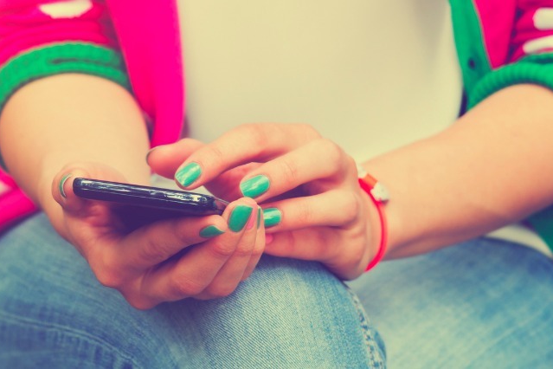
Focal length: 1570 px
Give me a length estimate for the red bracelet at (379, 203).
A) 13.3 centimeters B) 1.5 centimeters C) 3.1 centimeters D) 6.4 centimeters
D
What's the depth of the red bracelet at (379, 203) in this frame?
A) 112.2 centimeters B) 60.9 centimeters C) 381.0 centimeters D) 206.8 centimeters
A
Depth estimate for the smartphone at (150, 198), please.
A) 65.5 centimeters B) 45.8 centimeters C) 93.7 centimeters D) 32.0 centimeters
C
